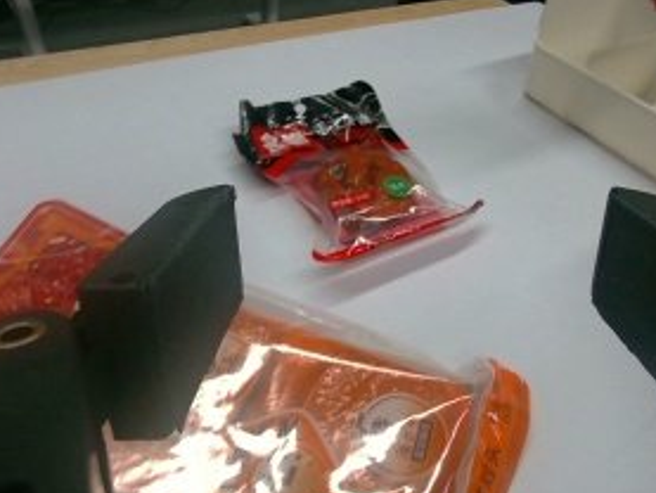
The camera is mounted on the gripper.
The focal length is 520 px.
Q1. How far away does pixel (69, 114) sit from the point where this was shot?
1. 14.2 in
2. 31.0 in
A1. 1.

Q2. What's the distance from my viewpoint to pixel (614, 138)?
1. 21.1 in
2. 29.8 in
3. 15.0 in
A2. 3.

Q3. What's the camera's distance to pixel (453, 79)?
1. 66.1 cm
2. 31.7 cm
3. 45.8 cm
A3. 3.

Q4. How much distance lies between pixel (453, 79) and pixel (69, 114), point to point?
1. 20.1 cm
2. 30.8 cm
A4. 2.

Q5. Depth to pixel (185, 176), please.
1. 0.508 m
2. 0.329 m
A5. 2.

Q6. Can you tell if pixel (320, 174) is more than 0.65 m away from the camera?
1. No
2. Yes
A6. 1.

